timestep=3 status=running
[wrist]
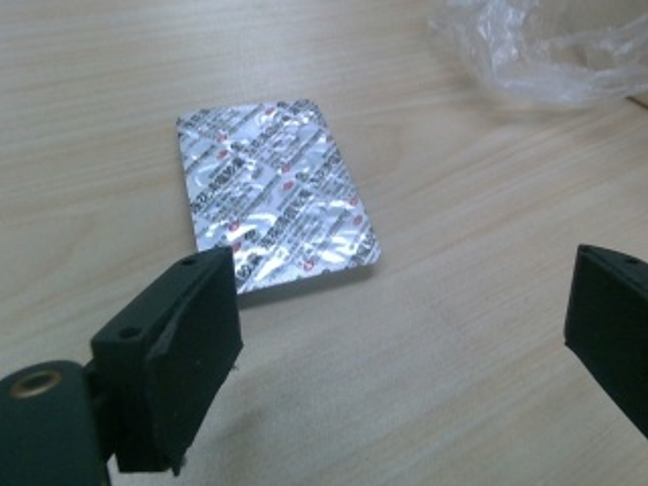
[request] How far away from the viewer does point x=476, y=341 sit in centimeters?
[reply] 13.9
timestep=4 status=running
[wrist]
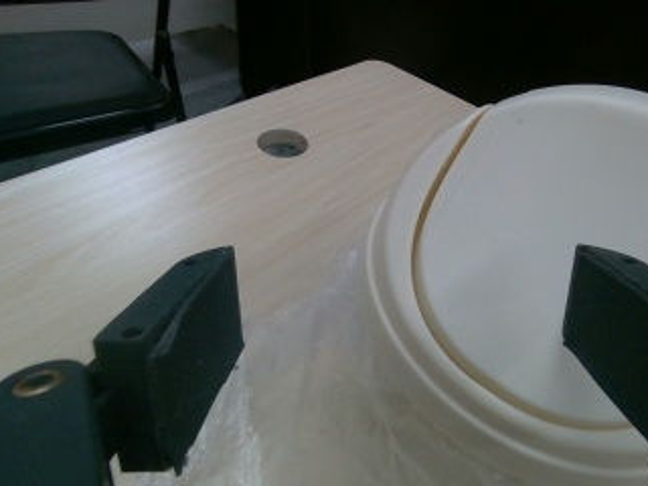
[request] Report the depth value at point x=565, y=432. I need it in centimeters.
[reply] 11.0
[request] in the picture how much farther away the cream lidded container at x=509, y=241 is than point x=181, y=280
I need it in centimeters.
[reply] 4.5
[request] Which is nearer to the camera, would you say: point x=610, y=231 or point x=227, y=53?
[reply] point x=610, y=231
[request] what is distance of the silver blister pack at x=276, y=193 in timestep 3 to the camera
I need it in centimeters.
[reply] 15.8
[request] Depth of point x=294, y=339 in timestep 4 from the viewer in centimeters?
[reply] 23.7
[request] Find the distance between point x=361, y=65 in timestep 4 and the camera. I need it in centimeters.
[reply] 58.1
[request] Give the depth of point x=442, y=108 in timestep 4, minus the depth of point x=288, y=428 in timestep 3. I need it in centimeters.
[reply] 40.1
